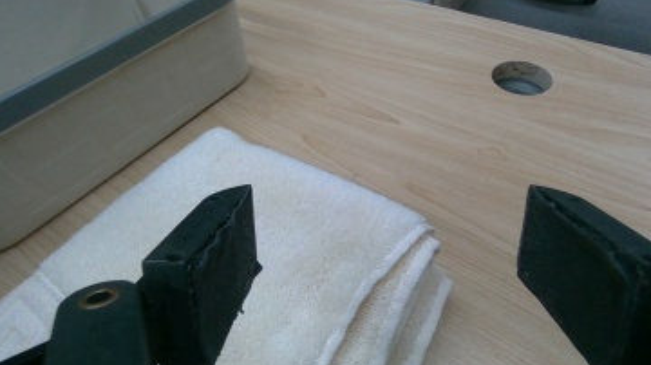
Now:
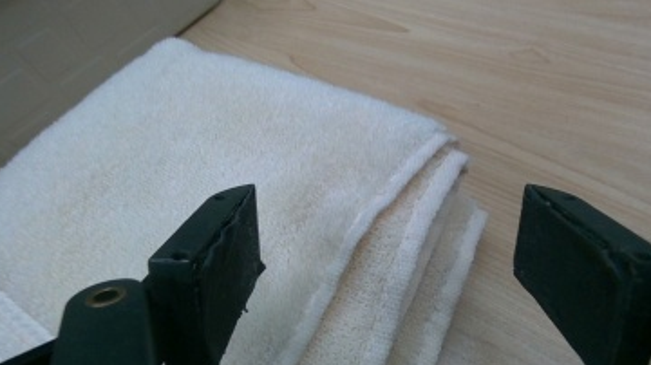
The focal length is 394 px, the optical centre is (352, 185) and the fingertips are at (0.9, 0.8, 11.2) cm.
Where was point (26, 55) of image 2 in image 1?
[94, 126]
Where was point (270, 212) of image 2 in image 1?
[297, 274]
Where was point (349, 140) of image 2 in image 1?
[357, 225]
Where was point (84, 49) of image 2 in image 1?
[137, 121]
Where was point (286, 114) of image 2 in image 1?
[311, 201]
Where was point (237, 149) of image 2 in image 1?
[273, 224]
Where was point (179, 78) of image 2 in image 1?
[230, 165]
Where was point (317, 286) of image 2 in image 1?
[332, 331]
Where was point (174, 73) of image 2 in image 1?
[226, 161]
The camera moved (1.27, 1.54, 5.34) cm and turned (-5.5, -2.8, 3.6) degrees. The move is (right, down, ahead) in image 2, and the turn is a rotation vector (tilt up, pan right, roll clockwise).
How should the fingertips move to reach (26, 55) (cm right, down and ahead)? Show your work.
In image 1: (94, 126)
Lens distortion: small
Without the rotation = (94, 126) rotated by (5.5, 2.8, -3.6) degrees = (112, 105)
Parallax in x = 112 − 26 = 86 px
Pixels from centre = 112 − 352 = -240 px
Depth = (focal length × move right − pixels from centre × move ahead) / parallax = (394 × 1.27 − (-240) × 5.34) / 86 = (500.38 − (-1281.6)) / 86 = 1781.98 / 86 = 20.7 cm
Right of the camera ≈ -17.4 cm
Down from the camera ≈ -6.9 cm
Offset = (right, down, depth) − fingertips = (-17.4, -6.9, 20.7) − (0.9, 0.8, 11.2) = (-18.3, -7.7, 9.5) cm
Is that point where the fingertips would close? no
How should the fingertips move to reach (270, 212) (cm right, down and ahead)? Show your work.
In image 1: (297, 274)
Lens distortion: small
Without the rotation = (297, 274) rotated by (5.5, 2.8, -3.6) degrees = (322, 237)
Parallax in x = 322 − 270 = 52 px
Pixels from centre = 322 − 352 = -30 px
Depth = (focal length × move right − pixels from centre × move ahead) / parallax = (394 × 1.27 − (-30) × 5.34) / 52 = (500.38 − (-160.2)) / 52 = 660.58 / 52 = 12.7 cm
Right of the camera = (x − centre x) × depth / focal length = (270 − 352) × 12.7 / 394 = -2.6 cm
Down from the camera = (y − centre y) × depth / focal length = (212 − 185) × 12.7 / 394 = 0.9 cm
Offset = (right, down, depth) − fingertips = (-2.6, 0.9, 12.7) − (0.9, 0.8, 11.2) = (-3.5, 0.1, 1.5) cm
Is that point where the fingertips would close? maybe
